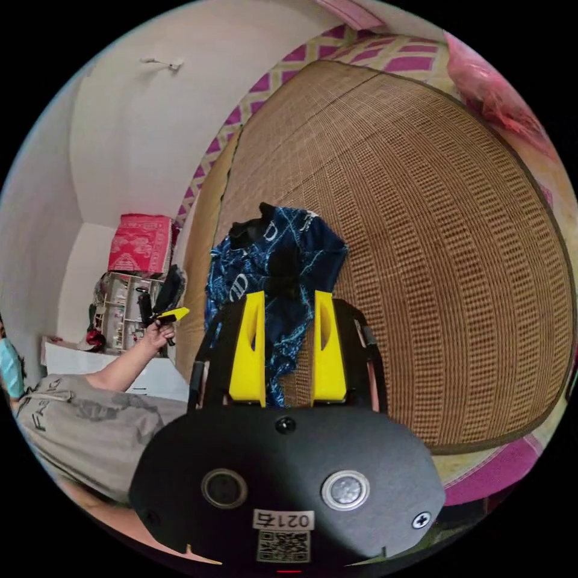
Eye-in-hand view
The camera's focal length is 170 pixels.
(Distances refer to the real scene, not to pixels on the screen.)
[request] What is the direct line distance between pixel column 289, row 194 and pixel column 331, row 196? Reply in plain English.
[reply] Estimated: 101 mm.
[request] Estimate the camera's range to pixel column 289, row 194. Reply in plain English.
[reply] Around 272 mm.
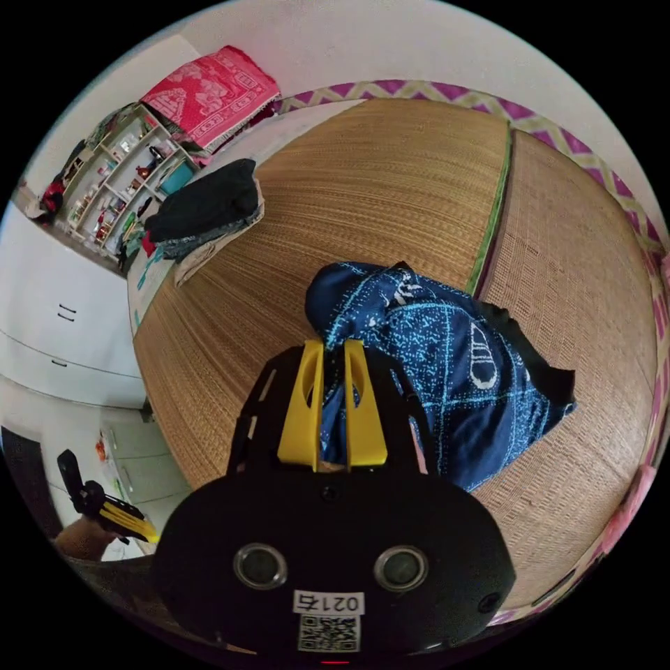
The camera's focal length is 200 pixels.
[request] What is the direct line distance between pixel column 396, row 244 and pixel column 283, row 324? Reply in plain English.
[reply] Estimated: 223 mm.
[request] Estimate the camera's range to pixel column 213, row 472. Reply in plain English.
[reply] Around 271 mm.
